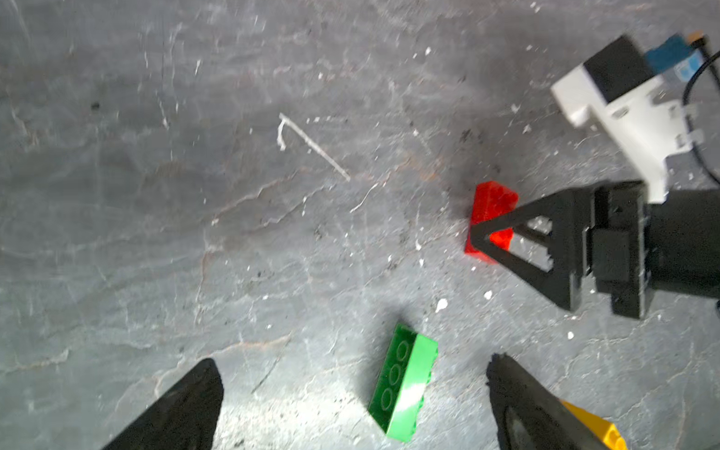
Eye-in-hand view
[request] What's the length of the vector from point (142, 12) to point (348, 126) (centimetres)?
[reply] 16 centimetres.
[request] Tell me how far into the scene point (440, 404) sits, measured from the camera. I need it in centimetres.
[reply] 26 centimetres.
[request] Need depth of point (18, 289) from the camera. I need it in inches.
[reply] 7 inches.
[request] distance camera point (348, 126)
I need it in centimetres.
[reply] 25 centimetres.
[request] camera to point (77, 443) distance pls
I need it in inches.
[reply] 7 inches.
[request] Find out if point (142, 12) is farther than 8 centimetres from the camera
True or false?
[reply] True.
